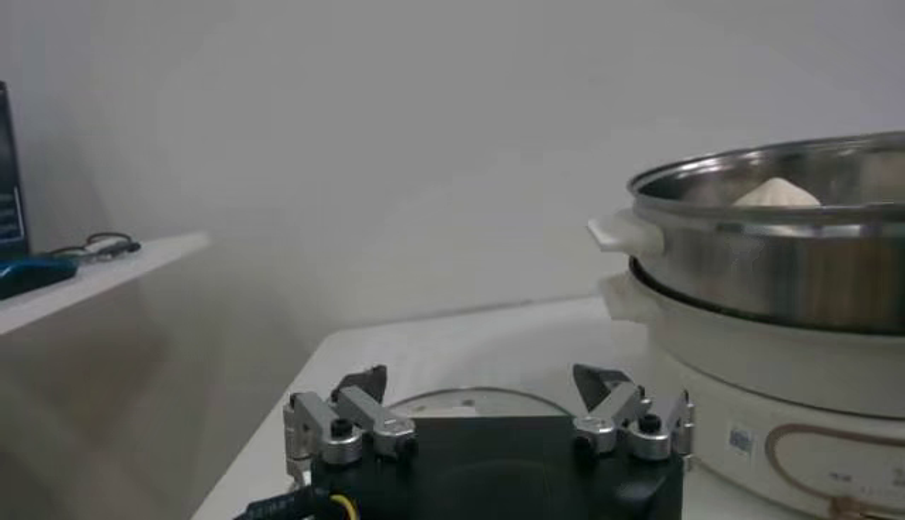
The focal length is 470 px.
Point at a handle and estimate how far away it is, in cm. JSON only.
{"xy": [624, 233], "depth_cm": 34.8}
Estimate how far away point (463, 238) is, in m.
0.734
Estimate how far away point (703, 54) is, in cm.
63.2
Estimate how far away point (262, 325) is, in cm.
80.1
